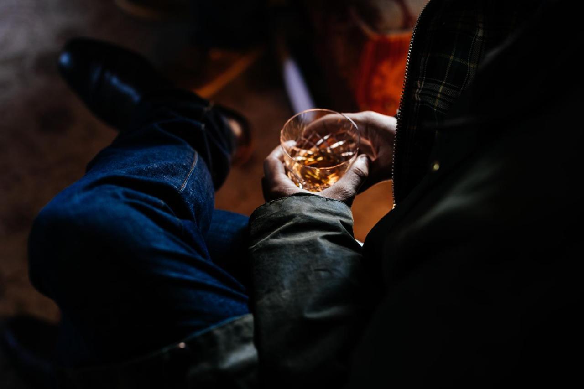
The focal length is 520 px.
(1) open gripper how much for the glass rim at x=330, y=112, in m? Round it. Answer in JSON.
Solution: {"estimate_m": 0.09}
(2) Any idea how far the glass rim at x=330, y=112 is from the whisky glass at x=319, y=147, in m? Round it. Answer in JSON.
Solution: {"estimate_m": 0.05}
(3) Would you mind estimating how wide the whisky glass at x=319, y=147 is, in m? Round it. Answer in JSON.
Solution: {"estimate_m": 0.09}
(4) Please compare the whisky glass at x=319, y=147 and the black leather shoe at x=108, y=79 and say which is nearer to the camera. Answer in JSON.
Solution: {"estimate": "whisky glass"}
